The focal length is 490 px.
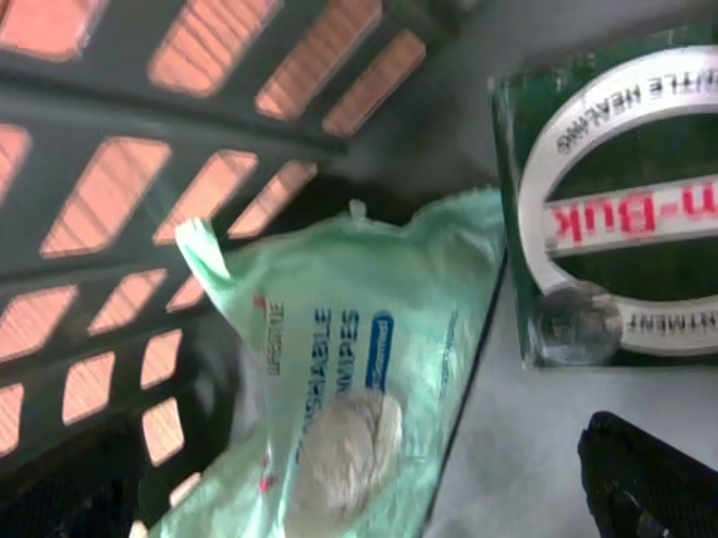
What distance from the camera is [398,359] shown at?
105mm

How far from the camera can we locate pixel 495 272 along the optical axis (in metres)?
0.117

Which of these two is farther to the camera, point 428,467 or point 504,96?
point 428,467

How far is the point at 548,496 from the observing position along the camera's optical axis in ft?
0.440

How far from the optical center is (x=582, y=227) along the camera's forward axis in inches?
3.71

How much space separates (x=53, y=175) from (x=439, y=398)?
3.46 inches

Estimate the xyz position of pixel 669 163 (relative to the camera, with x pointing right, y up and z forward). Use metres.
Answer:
(0.056, 0.019, 0.087)

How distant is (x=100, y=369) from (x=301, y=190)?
0.068m

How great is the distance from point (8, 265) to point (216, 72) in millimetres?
43

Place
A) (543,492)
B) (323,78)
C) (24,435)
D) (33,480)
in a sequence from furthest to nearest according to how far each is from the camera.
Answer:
(543,492), (24,435), (323,78), (33,480)

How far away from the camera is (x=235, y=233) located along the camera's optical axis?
115 millimetres

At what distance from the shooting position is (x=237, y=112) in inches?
3.07

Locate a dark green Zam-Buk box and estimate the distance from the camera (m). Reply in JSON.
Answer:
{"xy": [667, 196], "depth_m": 0.088}

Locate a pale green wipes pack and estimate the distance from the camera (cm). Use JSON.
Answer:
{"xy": [353, 344], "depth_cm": 10.1}

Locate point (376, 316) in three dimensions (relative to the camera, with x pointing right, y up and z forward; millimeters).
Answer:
(4, -10, 101)

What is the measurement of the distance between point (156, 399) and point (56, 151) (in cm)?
10.2

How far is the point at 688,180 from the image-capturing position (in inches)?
3.41

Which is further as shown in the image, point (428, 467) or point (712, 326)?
point (428, 467)

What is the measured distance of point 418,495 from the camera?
0.420ft
